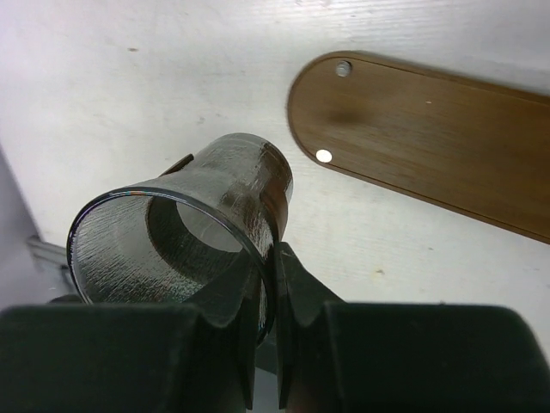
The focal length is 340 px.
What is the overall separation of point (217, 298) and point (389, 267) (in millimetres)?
315

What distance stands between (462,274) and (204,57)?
0.339m

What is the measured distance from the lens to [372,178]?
301 mm

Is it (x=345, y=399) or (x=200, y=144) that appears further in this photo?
(x=200, y=144)

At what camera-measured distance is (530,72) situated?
0.239 meters

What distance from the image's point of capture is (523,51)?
236mm

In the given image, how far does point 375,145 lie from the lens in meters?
0.286

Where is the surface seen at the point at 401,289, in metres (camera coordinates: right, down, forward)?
(0.140, 0.092, 0.367)

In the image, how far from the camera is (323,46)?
0.294 meters

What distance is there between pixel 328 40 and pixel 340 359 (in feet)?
1.001

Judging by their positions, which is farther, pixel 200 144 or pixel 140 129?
pixel 140 129

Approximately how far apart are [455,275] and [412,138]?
0.506ft

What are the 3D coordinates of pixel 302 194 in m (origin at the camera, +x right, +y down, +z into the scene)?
(0.032, -0.012, 0.370)

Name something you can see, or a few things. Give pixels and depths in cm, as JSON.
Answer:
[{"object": "tray", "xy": [430, 146], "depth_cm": 26.7}, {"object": "cup", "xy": [185, 232], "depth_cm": 18.3}]

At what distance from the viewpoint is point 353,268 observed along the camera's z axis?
38.4 centimetres

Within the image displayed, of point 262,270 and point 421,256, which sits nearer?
point 262,270

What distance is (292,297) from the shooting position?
83 mm

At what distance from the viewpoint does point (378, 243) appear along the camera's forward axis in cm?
35.6
